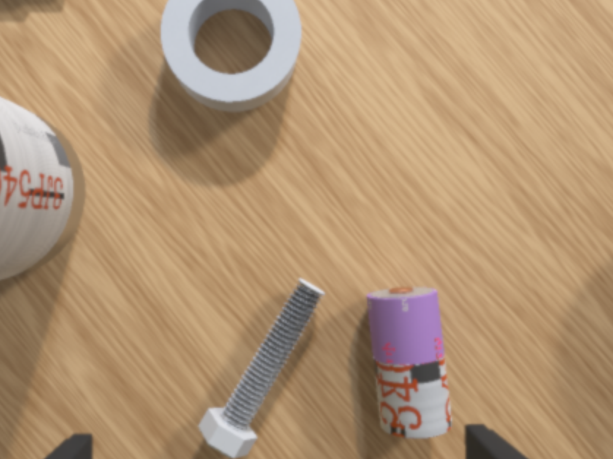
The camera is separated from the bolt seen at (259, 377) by 20.5 cm.
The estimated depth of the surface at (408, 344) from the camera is 19.9 cm.
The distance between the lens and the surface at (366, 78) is 22.2 cm.
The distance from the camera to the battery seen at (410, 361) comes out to 19.9 cm.
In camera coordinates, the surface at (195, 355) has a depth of 21.7 cm.
